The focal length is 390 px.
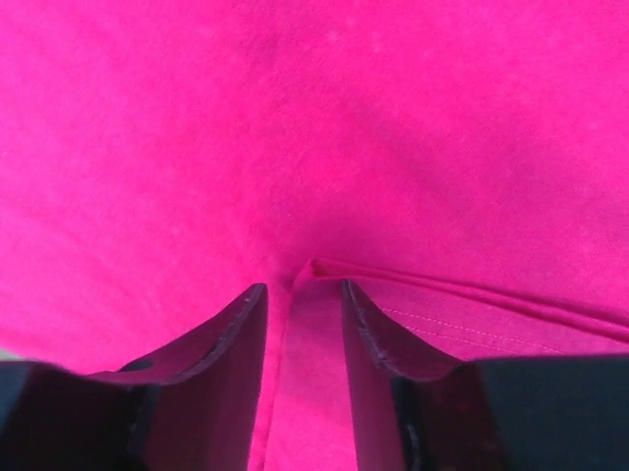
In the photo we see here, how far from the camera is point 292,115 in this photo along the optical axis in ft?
0.442

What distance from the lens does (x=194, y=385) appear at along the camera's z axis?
6.4cm

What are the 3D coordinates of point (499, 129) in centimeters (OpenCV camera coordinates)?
(6.0, -3.6, 12.6)

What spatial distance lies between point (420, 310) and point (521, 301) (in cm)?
3.8

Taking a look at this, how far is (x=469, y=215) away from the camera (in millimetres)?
139

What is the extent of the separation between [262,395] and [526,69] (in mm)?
173

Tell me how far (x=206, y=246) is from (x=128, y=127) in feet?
0.179

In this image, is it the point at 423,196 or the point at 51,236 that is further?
the point at 51,236

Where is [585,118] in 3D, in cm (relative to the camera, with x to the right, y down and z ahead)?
(8.4, -3.8, 12.1)

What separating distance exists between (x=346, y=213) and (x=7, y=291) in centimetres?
17.4

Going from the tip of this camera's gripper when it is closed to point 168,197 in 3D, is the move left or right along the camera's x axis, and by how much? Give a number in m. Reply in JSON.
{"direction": "left", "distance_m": 0.054}

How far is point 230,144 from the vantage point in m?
0.142

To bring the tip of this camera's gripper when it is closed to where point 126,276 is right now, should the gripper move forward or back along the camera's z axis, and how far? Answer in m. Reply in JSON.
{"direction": "forward", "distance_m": 0.025}

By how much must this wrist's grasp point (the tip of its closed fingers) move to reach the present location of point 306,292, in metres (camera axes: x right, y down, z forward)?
(0.001, 0.003, 0.012)

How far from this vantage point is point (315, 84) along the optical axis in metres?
0.130

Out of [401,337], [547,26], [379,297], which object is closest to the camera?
[401,337]

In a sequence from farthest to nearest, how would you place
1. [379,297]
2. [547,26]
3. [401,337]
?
[379,297] > [547,26] > [401,337]

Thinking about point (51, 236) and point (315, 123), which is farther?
point (51, 236)

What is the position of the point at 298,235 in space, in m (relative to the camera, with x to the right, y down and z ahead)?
(-0.007, -0.001, 0.152)

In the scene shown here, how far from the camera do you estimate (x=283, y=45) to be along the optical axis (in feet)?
0.415

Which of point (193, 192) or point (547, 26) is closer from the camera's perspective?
point (547, 26)

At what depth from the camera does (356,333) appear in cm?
10.3

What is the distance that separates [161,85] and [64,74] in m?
0.039

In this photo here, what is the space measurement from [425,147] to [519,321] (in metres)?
0.079

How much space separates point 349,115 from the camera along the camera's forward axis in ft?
0.433

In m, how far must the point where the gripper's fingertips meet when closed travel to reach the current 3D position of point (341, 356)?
0.044

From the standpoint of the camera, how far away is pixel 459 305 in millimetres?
153
